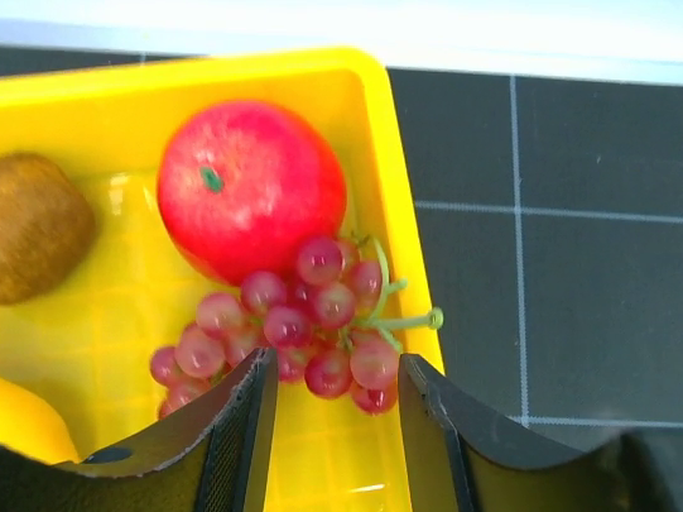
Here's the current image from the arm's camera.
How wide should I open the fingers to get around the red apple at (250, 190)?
7.0cm.
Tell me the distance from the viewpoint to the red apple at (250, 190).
18.3cm.
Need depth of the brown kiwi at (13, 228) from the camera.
20.3cm.
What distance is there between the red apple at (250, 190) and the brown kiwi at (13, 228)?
10.6cm.
